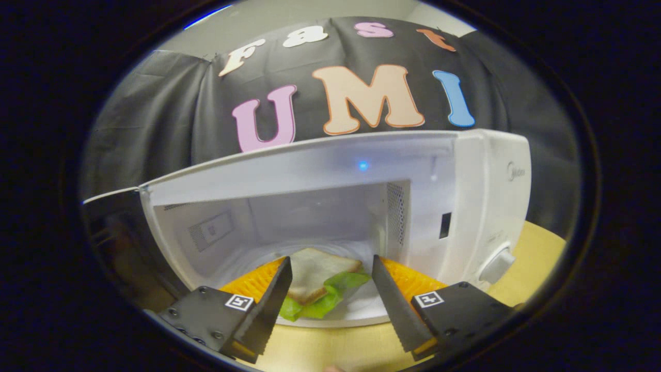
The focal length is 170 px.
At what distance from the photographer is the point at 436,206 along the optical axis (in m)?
0.100

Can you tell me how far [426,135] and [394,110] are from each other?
0.486m

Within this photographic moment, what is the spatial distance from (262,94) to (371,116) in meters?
0.422

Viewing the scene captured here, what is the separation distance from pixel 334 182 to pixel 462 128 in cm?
66.7

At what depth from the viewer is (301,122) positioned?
50.3 cm

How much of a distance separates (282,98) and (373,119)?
0.328m

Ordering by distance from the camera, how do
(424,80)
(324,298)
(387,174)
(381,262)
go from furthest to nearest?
(424,80), (324,298), (381,262), (387,174)

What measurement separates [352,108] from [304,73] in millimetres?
256

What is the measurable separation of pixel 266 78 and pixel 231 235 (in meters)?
0.651

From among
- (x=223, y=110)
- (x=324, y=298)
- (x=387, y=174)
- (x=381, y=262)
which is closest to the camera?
(x=387, y=174)

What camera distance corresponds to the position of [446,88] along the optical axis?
1.389 feet

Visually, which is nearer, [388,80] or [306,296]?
[306,296]

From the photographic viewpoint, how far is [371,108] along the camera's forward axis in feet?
1.557

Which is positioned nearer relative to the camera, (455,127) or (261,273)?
(261,273)

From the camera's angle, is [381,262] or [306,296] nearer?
[381,262]

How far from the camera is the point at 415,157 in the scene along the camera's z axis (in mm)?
90

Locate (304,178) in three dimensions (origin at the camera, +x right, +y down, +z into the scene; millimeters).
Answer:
(-16, -7, 94)

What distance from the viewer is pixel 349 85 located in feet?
1.526

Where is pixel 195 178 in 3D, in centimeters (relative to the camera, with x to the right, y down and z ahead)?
(-10.8, -1.0, 9.8)

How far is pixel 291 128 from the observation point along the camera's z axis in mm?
512

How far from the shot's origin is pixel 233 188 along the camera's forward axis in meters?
0.097

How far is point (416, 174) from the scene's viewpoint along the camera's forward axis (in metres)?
0.094

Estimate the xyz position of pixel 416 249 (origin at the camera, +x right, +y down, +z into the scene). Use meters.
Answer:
(0.065, 0.053, 0.110)
